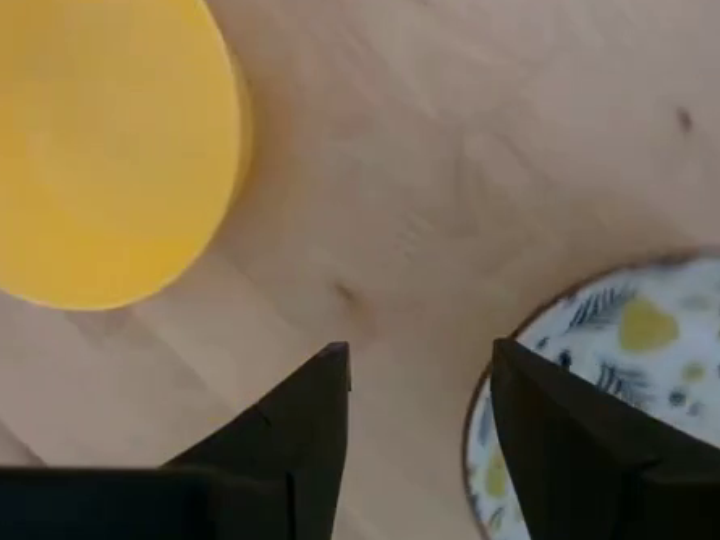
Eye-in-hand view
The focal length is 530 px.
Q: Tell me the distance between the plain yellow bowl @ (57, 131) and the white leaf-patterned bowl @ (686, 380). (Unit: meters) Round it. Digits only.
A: 0.25
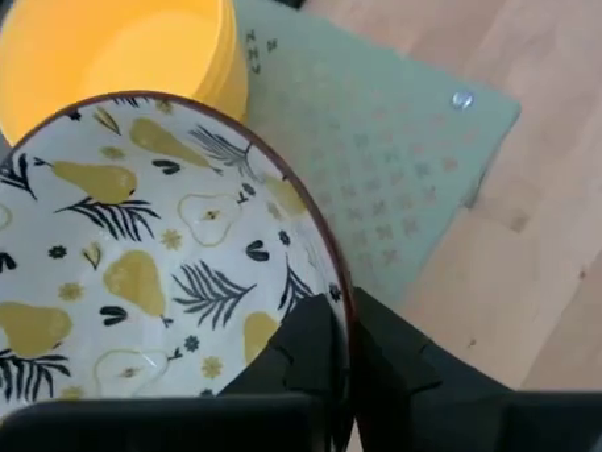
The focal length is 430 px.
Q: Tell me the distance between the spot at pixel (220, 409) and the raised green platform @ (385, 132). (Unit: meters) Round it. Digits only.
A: 0.18
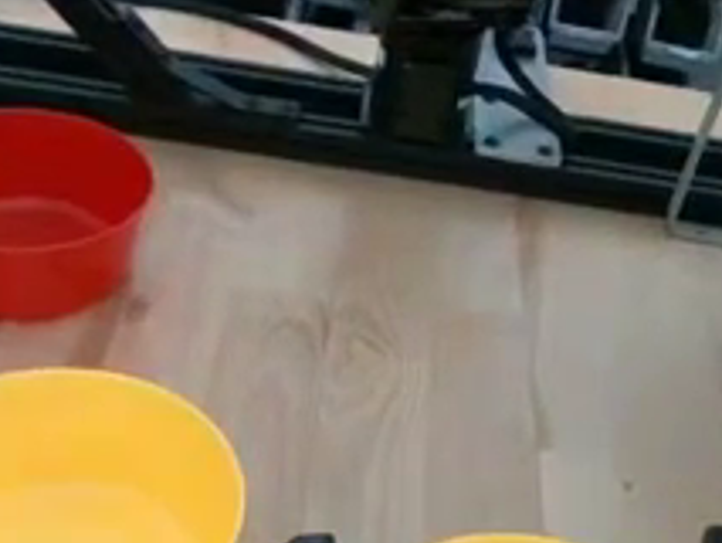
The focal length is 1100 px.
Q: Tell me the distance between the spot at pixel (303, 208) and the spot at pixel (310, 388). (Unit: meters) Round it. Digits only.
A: 0.14
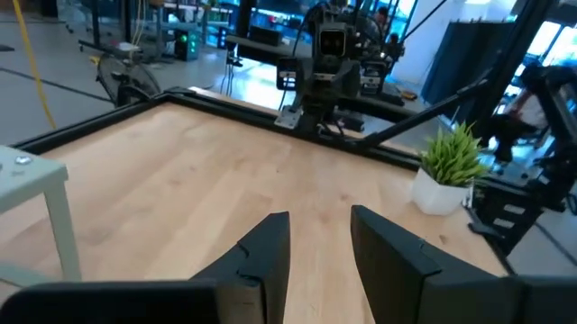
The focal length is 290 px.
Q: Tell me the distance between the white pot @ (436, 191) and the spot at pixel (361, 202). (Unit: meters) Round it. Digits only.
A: 0.14
